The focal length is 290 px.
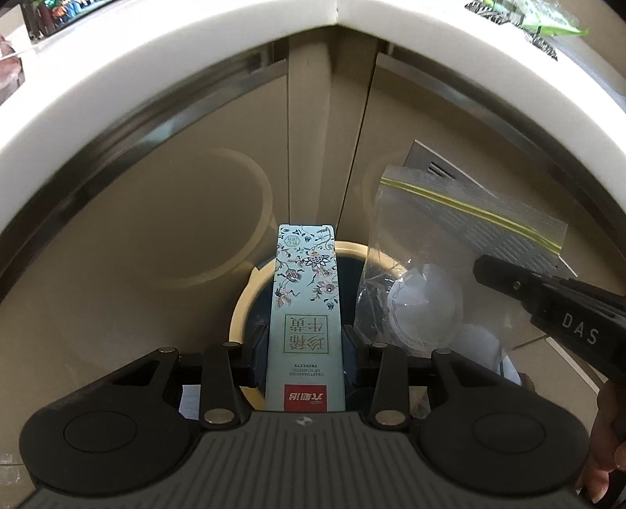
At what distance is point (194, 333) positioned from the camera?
1.224ft

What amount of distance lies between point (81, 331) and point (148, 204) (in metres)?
0.126

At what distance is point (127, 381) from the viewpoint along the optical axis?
73 mm

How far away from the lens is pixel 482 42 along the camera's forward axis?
132mm

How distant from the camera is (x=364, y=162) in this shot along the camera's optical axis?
1.117 ft

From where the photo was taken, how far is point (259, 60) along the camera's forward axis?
183mm

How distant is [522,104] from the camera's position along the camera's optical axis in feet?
0.484

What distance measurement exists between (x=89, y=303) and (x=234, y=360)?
6.89 inches

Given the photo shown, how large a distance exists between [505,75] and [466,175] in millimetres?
123

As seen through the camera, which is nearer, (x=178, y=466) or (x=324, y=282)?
(x=178, y=466)

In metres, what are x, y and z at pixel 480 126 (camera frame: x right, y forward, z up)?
(0.153, 0.204, 0.119)

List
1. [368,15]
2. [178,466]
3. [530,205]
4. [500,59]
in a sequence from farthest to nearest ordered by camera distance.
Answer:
[530,205], [368,15], [500,59], [178,466]

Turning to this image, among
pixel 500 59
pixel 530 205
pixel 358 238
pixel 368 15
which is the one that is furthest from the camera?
pixel 358 238

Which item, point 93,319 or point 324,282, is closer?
point 324,282

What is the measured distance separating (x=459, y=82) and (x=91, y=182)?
0.931ft

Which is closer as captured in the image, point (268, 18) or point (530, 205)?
point (268, 18)

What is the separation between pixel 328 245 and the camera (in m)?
0.183

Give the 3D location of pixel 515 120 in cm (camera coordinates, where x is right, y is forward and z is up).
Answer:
(17.1, 17.3, 11.6)

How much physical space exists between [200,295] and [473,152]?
33.8 centimetres

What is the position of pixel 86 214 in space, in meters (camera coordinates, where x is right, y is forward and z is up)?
(-0.143, 0.147, 0.030)

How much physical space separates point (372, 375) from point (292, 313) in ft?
0.211

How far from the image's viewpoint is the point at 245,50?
0.164m

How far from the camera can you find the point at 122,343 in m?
0.246
